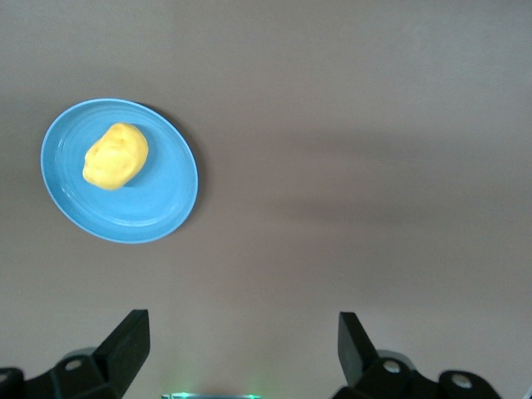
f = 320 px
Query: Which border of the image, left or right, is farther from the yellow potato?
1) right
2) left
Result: 1)
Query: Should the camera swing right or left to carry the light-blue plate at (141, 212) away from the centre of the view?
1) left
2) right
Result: 2)
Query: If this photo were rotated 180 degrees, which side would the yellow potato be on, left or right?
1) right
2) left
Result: 1)
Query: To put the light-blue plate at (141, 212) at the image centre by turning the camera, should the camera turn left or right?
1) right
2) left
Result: 2)
